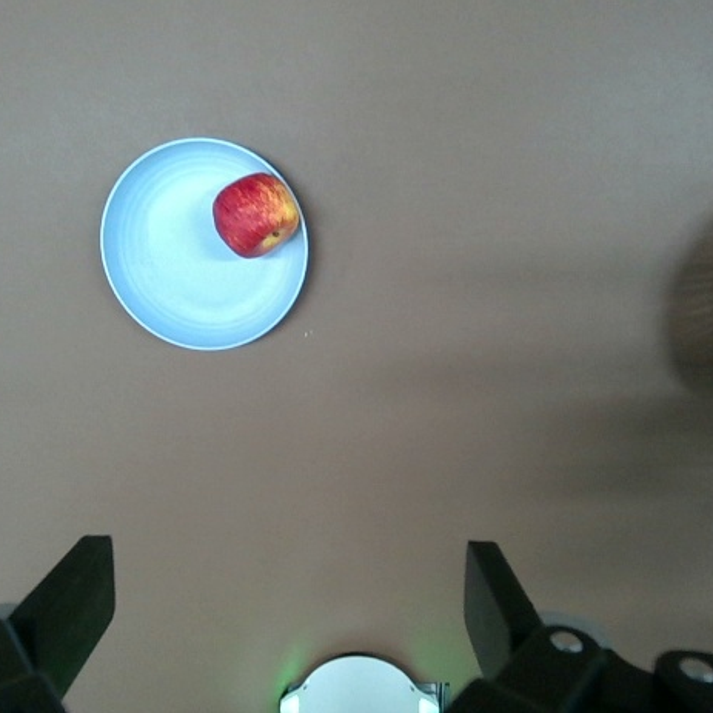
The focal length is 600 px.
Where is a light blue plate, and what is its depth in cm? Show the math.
Location: (205, 297)
Opposite edges: (204, 139), (204, 348)
Span in pixels = 348 - 139 = 209 px
True span ~ 19.6 cm
Depth = focal length * true span / span in pixels = 600 * 19.6 / 209 = 56.3 cm
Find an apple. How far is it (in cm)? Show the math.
Location: (256, 213)
Opposite edges: (220, 237), (288, 192)
Span in pixels = sqrt((288 - 220)**2 + (237 - 192)**2) = 82 px
True span ~ 7.1 cm
Depth = focal length * true span / span in pixels = 600 * 7.1 / 82 = 52.0 cm
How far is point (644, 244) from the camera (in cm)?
56.2
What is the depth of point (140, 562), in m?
0.676
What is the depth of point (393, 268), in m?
0.579
